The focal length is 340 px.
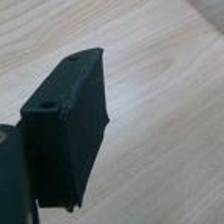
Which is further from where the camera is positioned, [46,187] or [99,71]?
[99,71]

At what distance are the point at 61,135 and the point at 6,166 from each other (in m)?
0.014

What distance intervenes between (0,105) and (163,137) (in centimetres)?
8.7

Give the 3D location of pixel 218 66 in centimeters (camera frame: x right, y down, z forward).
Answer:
(6.4, -2.7, 19.6)

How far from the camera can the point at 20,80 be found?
0.655 ft

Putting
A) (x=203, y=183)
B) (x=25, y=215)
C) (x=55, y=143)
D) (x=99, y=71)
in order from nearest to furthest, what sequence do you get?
(x=25, y=215) < (x=55, y=143) < (x=99, y=71) < (x=203, y=183)

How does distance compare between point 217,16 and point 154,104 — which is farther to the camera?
point 217,16

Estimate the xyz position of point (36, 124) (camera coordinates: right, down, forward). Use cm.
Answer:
(-1.6, 0.3, 7.9)

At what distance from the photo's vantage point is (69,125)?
0.080 m

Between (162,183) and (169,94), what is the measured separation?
5.1 cm

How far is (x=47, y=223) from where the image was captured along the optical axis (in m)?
0.159

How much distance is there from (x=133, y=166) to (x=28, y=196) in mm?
109

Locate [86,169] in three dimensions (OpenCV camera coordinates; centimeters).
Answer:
(-0.6, 1.5, 9.4)

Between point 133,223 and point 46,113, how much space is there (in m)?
0.095

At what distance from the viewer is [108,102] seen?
0.189 meters

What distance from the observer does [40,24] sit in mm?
221

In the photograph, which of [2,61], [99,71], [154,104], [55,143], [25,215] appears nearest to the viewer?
[25,215]

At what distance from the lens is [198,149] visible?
0.171m

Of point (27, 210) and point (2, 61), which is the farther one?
point (2, 61)

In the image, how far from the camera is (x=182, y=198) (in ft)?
0.523

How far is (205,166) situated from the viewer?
16.6 centimetres

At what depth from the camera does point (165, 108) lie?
18.4 centimetres
